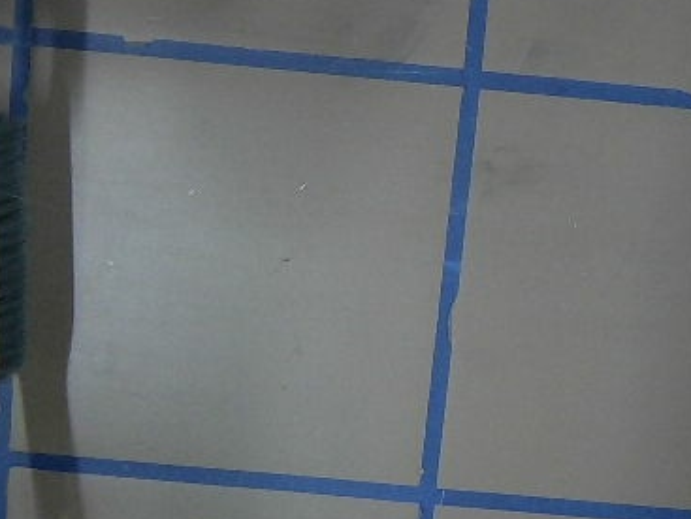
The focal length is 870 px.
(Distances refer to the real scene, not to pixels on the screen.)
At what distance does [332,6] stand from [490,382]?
22.6cm

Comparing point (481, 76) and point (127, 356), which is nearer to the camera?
point (481, 76)

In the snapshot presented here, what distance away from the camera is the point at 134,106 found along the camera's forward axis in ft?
1.596

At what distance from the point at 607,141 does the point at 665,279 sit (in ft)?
0.276

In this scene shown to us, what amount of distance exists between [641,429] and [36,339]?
0.345 m

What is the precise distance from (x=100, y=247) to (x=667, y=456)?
0.341 meters

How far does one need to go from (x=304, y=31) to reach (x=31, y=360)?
0.240m

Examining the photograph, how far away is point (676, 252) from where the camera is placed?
1.549ft

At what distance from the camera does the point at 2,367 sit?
0.497 meters

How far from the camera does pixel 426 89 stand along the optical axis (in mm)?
471

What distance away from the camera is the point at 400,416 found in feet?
1.639

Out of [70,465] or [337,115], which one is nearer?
[337,115]

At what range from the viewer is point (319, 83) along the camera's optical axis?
0.476 metres

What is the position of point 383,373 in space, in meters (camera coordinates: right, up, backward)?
(0.022, -0.064, -0.497)

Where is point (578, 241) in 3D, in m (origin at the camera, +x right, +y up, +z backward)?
(0.129, 0.010, -0.476)

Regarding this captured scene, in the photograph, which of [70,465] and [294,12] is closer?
[294,12]

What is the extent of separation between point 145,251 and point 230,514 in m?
0.159

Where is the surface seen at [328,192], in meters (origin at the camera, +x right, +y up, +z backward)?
(-0.009, 0.037, -0.484)

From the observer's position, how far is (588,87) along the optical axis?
46.3 cm

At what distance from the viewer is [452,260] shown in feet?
1.587

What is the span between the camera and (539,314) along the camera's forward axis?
1.588 feet
